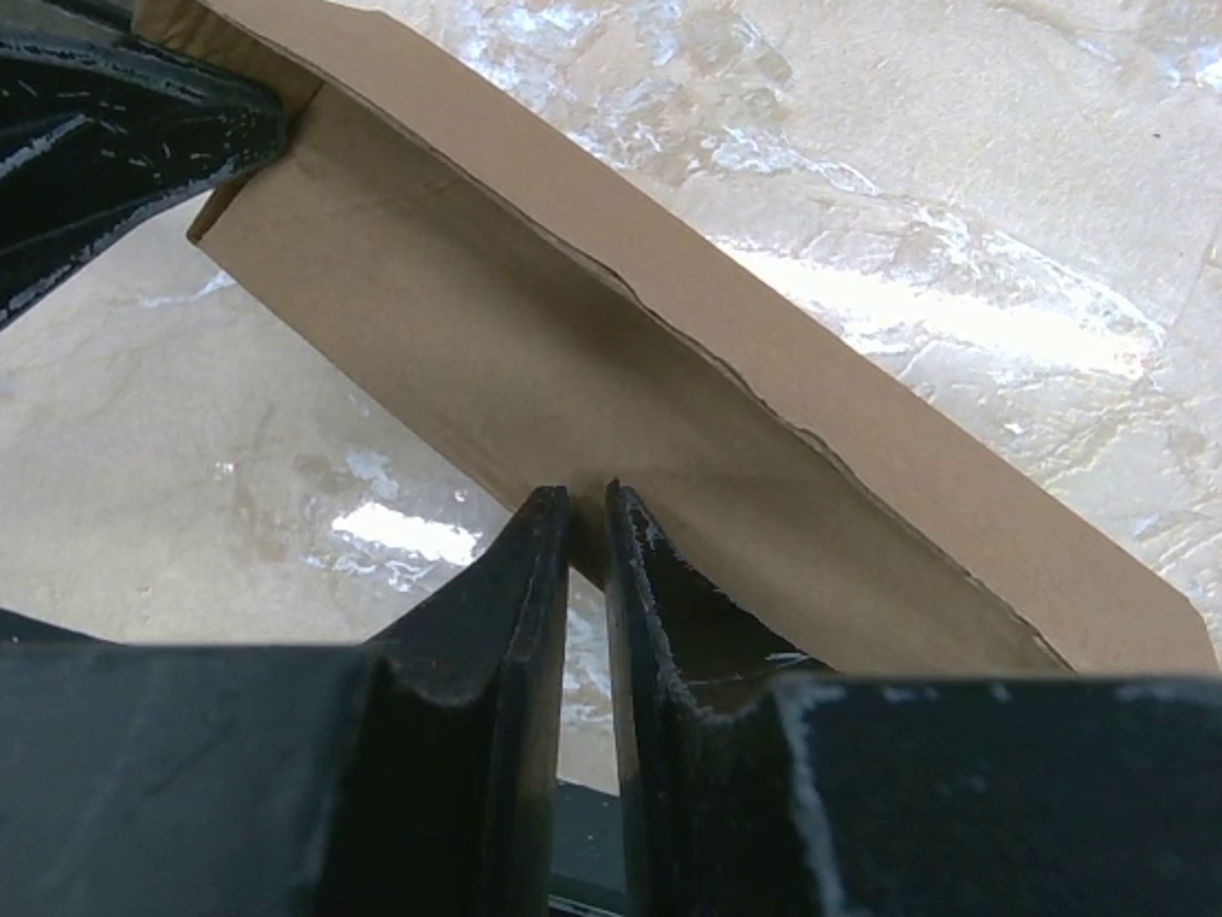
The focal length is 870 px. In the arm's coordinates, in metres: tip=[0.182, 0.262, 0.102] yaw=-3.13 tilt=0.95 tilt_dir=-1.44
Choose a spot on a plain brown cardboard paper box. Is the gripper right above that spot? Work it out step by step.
Plain brown cardboard paper box: at (513, 300)
Going straight down, the gripper lands at: (588, 504)
Offset right in the picture ≈ -0.013 m
Offset up in the picture ≈ 0.037 m
Picture right, in the arm's axes = (cos(yaw), sin(yaw)) = (cos(-3.13), sin(-3.13)) = (-1.000, -0.012)
Picture up, in the arm's axes = (-sin(yaw), cos(yaw)) = (0.012, -1.000)
Move = offset right × picture right + offset up × picture up = -0.013 × (-1.000, -0.012) + 0.037 × (0.012, -1.000) = (0.013, -0.037) m
Target = tip + move = (0.182, 0.262) + (0.013, -0.037) = (0.195, 0.225) m
Distance to move = √(0.013² + (-0.037)²) = 0.039 m
Lined up (within 0.02 m)? 0.039 ≥ 0.02, so no
